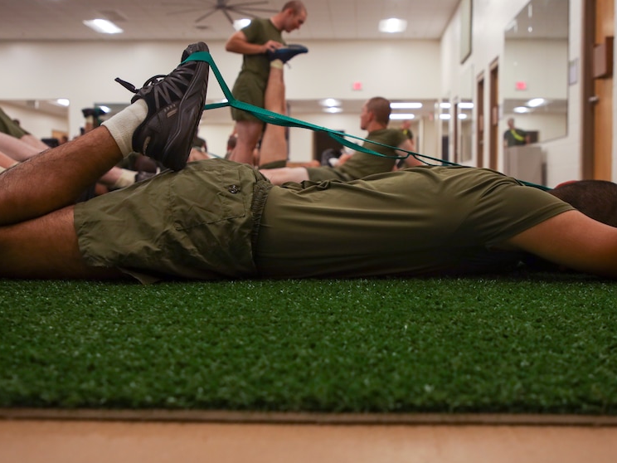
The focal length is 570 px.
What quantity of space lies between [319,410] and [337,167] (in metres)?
3.24

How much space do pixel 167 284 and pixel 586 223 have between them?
102 centimetres

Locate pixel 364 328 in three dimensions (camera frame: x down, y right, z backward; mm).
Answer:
(168, 97, -986)

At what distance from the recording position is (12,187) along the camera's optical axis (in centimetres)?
136

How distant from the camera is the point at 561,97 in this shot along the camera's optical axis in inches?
223

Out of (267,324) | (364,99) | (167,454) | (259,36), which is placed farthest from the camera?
(364,99)

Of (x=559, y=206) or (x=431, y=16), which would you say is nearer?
(x=559, y=206)

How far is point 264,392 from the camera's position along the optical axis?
71cm

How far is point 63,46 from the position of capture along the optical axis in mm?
13792

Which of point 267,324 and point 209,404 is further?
point 267,324

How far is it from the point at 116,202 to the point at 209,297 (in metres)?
0.35

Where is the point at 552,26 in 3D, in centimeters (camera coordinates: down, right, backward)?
(-215, 256, -578)

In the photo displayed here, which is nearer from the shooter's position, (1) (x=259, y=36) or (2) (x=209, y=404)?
(2) (x=209, y=404)

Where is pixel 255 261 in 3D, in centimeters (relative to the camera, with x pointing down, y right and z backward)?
(8, -14, -149)

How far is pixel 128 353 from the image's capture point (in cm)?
86

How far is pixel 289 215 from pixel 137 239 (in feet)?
1.18

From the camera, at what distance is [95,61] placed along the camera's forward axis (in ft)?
45.0

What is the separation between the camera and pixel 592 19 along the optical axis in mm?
4978

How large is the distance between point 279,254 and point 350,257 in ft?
0.60

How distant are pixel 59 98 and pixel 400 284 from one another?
14.3 metres

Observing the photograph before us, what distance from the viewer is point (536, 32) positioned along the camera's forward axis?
20.4 ft

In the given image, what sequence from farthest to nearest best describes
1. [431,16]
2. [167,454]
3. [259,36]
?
[431,16]
[259,36]
[167,454]

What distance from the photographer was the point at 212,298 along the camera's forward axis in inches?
49.5
